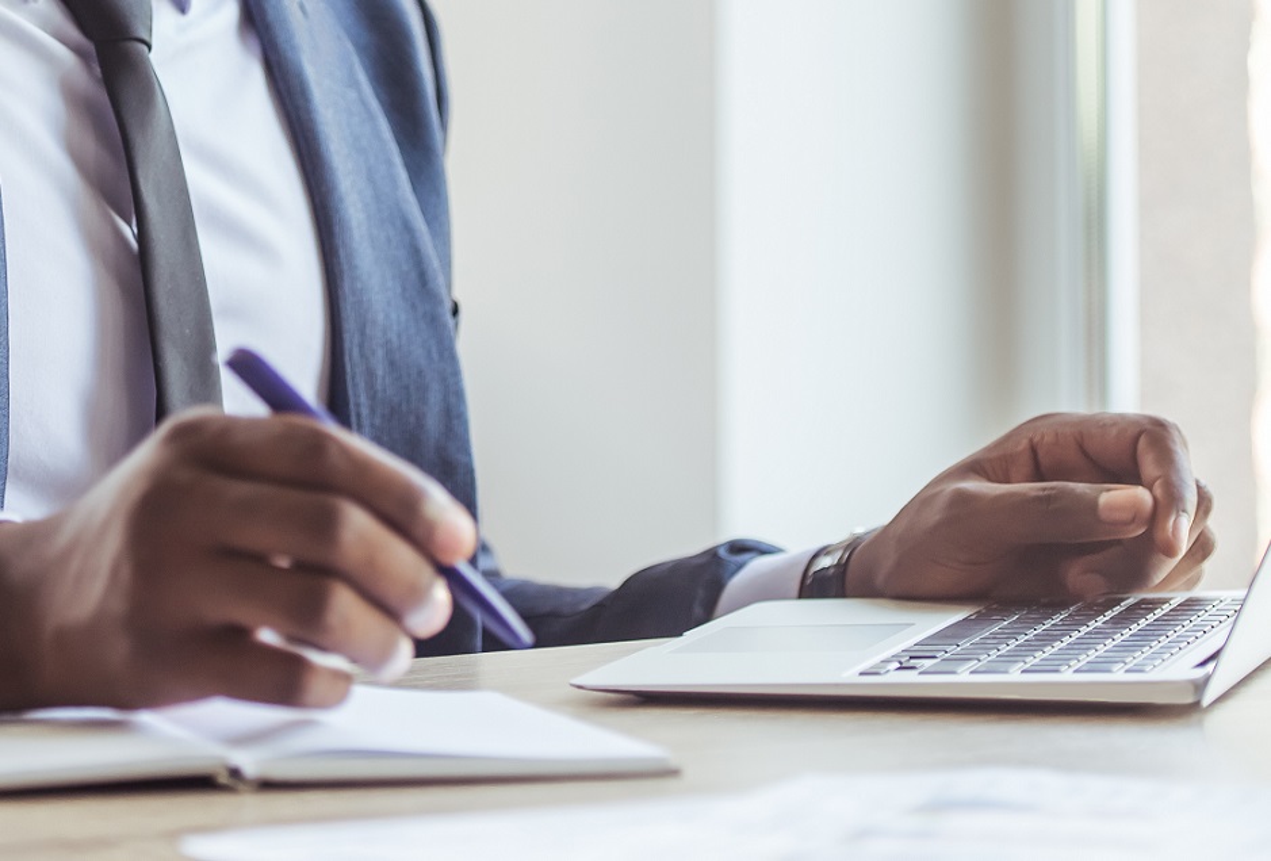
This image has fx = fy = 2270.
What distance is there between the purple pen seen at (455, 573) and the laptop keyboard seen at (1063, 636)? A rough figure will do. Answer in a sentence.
The distance from the purple pen seen at (455, 573) to the laptop keyboard seen at (1063, 636) is 34 cm.
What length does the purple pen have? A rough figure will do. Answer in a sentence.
Tip to tip, the purple pen measures about 14 cm.
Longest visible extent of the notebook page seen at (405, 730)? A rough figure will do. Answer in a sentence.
At full length, the notebook page seen at (405, 730) measures close to 18 cm.
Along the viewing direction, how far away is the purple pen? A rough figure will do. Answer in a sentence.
In camera coordinates, the purple pen has a depth of 75 cm.
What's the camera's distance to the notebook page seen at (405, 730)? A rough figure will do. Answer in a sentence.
The depth of the notebook page seen at (405, 730) is 82 cm.
